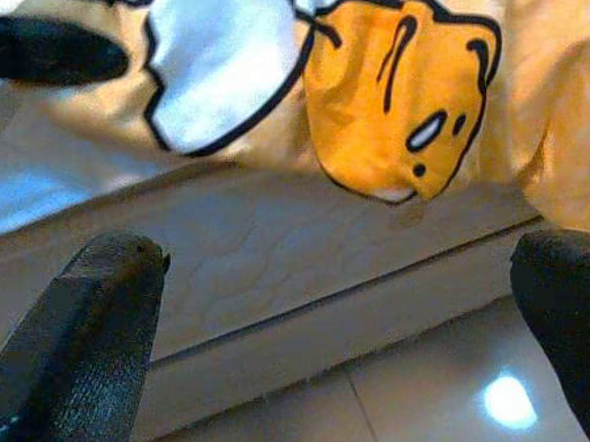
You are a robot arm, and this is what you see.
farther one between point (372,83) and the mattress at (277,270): mattress at (277,270)
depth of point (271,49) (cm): 28.6
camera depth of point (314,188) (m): 0.367
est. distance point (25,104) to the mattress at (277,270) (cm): 22.5
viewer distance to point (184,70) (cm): 28.3
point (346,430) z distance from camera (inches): 28.5
